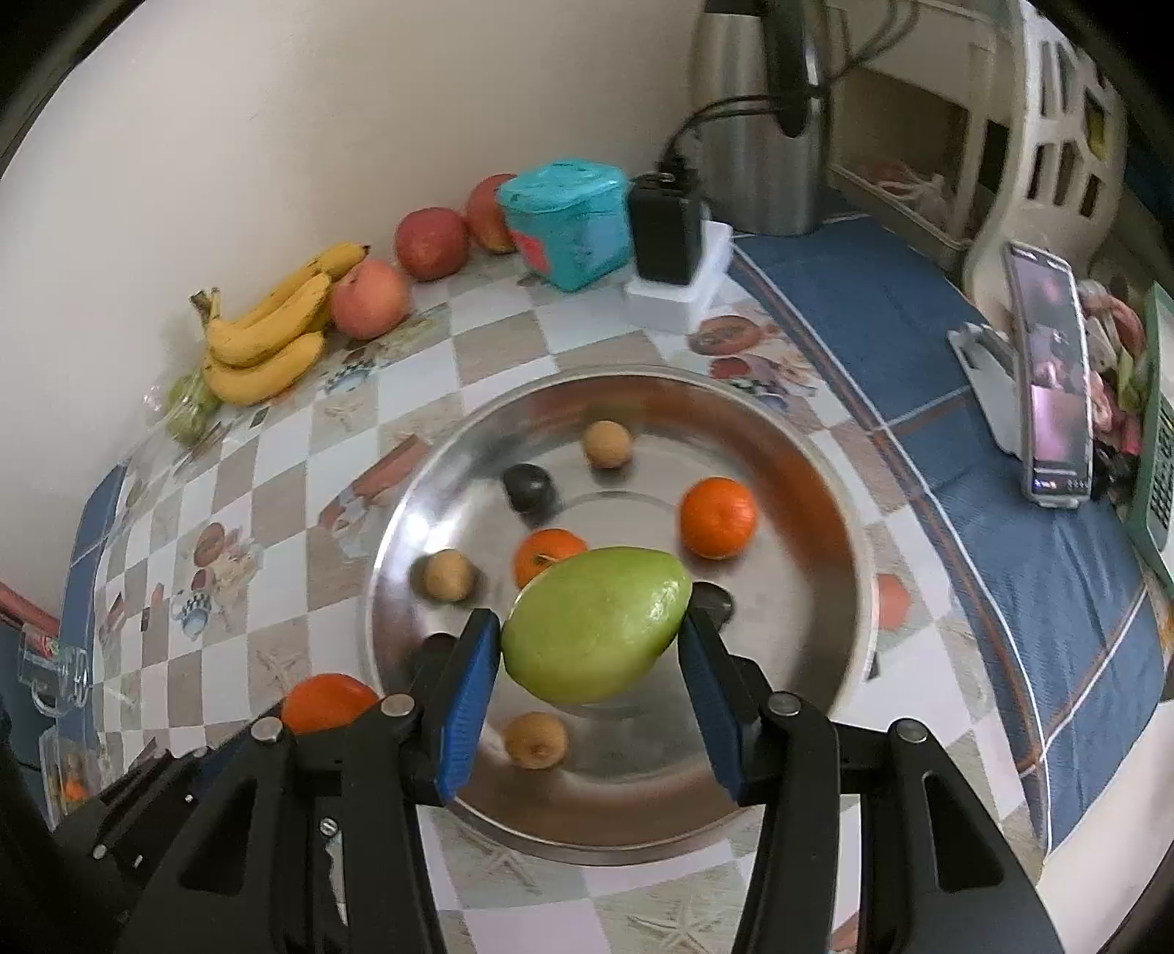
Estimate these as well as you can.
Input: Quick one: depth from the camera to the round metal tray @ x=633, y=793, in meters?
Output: 0.165 meters
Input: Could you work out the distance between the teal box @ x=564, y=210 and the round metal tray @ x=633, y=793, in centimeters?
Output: 34.1 centimeters
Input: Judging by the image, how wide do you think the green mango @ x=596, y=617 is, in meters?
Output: 0.049 meters
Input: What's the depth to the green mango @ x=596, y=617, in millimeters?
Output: 106 millimeters
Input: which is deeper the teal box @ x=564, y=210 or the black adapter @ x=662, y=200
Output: The teal box
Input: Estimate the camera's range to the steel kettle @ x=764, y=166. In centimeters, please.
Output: 28.8 centimeters
